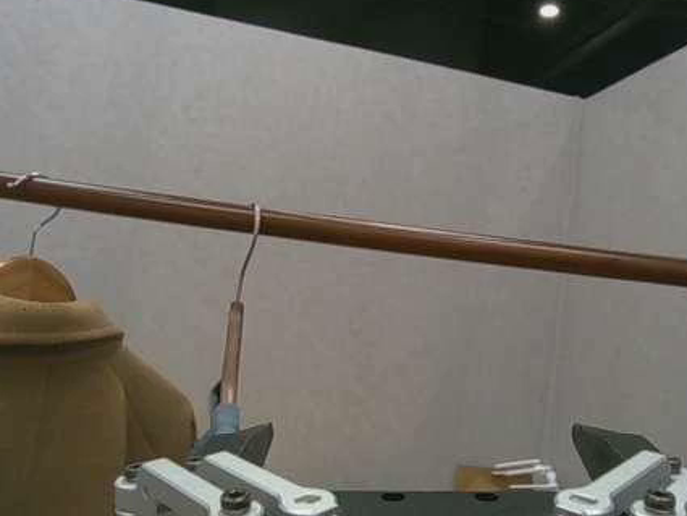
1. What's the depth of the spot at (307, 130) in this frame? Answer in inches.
Around 51.5 in.
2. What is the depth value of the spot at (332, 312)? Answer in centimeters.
Around 130.0 cm.
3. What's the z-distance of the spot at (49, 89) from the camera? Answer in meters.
Around 1.243 m.
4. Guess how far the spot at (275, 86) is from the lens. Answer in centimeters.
Around 129.8 cm.
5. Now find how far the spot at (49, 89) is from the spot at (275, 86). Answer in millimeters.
Around 419 mm.
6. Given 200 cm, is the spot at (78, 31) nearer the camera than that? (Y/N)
Y.
